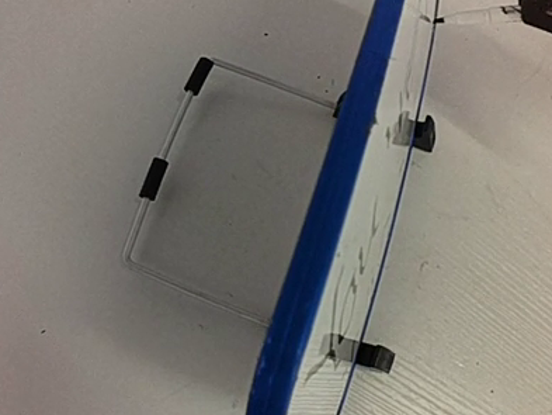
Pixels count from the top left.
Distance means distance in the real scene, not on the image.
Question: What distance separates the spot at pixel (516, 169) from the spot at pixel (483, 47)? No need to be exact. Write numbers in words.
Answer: one hundred sixteen millimetres

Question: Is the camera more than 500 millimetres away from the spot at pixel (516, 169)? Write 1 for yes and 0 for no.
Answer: 0

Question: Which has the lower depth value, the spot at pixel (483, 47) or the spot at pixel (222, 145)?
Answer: the spot at pixel (222, 145)

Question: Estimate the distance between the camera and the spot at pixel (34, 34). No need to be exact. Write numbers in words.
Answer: three hundred forty-six millimetres

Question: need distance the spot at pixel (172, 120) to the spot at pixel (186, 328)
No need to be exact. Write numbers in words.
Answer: one hundred forty-two millimetres

